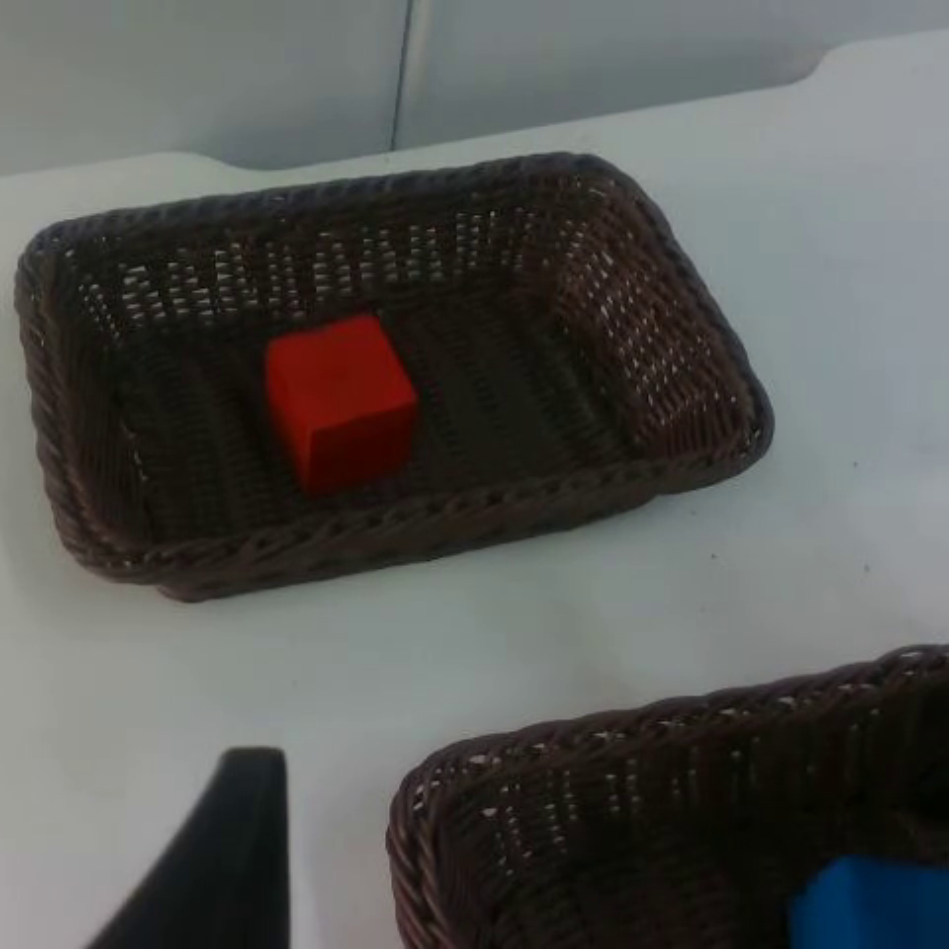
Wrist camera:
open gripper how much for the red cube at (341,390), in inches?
2.4
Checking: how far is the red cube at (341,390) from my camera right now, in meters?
0.493
